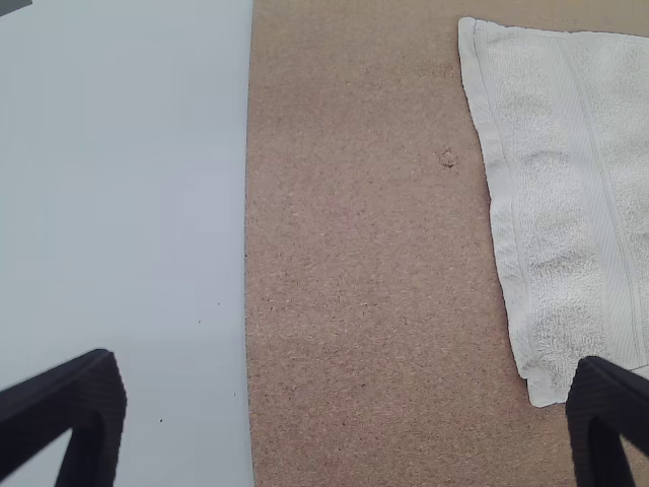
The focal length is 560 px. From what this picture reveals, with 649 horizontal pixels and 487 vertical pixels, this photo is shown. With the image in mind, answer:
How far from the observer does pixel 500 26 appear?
0.370m

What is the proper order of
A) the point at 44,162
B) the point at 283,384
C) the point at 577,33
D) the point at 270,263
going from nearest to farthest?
the point at 283,384, the point at 270,263, the point at 44,162, the point at 577,33

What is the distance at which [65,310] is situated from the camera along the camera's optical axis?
0.296 metres

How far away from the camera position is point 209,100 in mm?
347

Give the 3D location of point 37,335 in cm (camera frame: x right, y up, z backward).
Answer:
(-19.3, -5.0, -29.0)

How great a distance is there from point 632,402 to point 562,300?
0.234 m

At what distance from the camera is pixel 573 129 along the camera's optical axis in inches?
13.21

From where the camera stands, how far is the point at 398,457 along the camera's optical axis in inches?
10.58

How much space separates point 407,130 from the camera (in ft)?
1.101

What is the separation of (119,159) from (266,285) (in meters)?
0.134

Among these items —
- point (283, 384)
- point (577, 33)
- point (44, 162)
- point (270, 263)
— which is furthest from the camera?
point (577, 33)

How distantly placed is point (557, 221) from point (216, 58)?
251mm

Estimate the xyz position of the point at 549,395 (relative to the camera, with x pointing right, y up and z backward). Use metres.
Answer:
(0.107, -0.076, -0.276)

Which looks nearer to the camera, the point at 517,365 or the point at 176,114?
the point at 517,365

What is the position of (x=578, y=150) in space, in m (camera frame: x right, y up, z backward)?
(0.148, 0.066, -0.329)

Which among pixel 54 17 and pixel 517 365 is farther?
pixel 54 17

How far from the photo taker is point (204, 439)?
10.75 inches

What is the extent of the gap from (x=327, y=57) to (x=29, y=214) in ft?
0.756

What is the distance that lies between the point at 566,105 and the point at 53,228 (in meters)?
0.351

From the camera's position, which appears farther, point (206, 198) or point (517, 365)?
point (206, 198)

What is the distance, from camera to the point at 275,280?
0.989 feet

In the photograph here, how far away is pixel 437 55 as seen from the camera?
0.359 m

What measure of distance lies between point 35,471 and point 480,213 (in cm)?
31.2
